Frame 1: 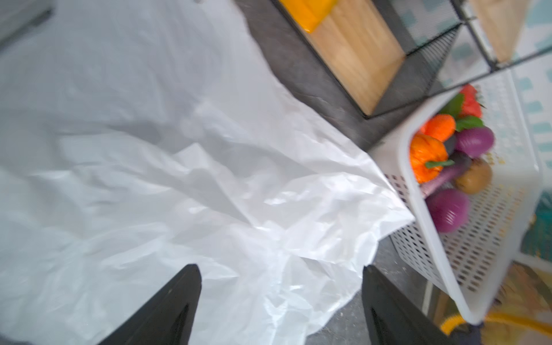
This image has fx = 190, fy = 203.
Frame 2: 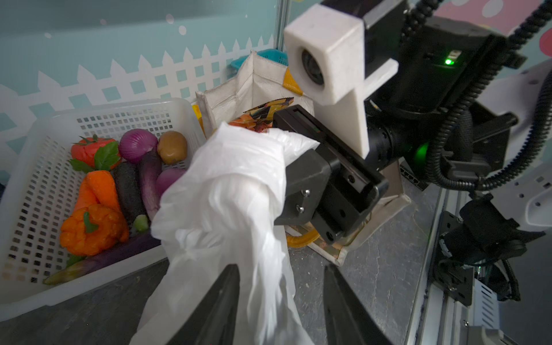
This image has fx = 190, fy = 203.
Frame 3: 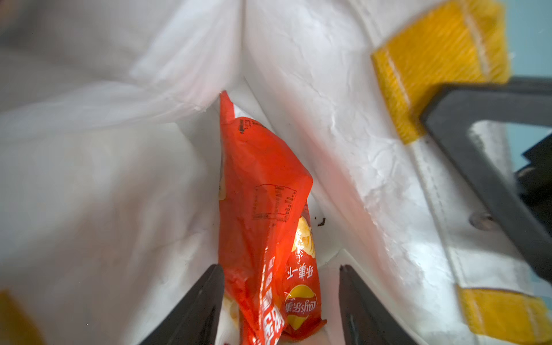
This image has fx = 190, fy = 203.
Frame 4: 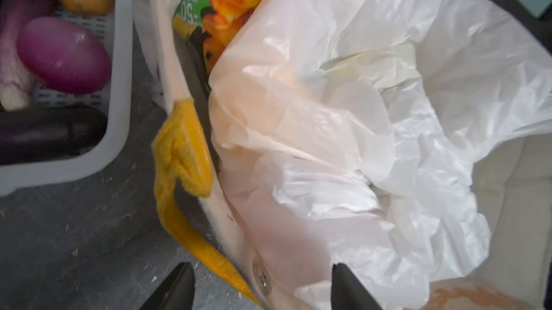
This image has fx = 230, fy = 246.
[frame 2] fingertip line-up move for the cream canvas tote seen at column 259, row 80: 3.2 cm left / 6.1 cm up.
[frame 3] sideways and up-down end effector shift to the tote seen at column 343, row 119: 3.2 cm right / 6.5 cm up.
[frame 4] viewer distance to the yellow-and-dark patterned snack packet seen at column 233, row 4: 13.2 cm.
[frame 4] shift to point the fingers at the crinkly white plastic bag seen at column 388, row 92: 8.6 cm right / 5.1 cm up.
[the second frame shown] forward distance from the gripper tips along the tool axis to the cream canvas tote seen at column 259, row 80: 32.2 cm.
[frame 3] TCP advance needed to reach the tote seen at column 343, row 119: 3.0 cm.
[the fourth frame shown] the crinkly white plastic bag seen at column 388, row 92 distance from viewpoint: 14.9 cm.
